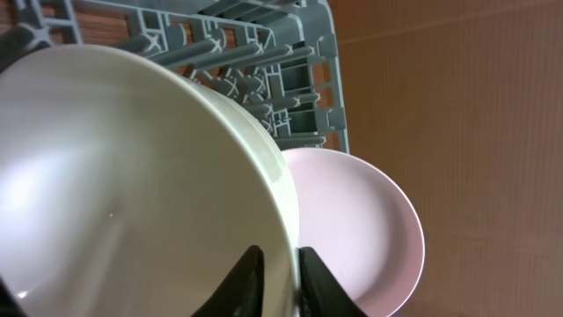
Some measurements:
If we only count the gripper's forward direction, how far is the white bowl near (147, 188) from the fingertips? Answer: Approx. 4.3 centimeters
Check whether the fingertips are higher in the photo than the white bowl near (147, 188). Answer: No
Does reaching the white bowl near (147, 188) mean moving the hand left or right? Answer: Left
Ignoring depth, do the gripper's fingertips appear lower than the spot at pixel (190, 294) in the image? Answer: No
